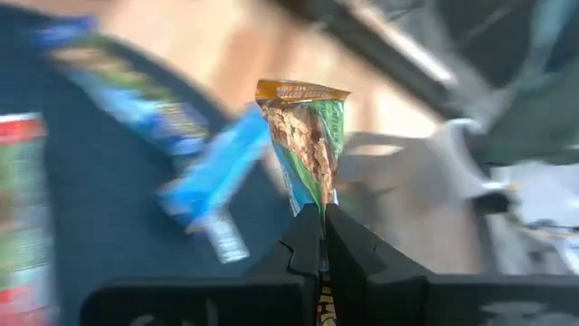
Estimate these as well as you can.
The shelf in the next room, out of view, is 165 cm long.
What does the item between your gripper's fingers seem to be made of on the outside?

It seems to be thin, crinkly plastic or foil wrapping.

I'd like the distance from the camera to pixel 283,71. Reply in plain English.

Judging by eye, pixel 283,71 is 33.1 centimetres from the camera.

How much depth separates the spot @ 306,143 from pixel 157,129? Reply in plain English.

The range offset of pixel 157,129 beyond the spot @ 306,143 is 8.8 centimetres.

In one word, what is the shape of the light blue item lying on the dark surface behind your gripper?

Rectangular

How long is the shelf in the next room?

165 cm

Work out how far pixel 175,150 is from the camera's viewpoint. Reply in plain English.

Pixel 175,150 lies at roughly 20.7 centimetres from the camera.

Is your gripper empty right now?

No, it isn't.

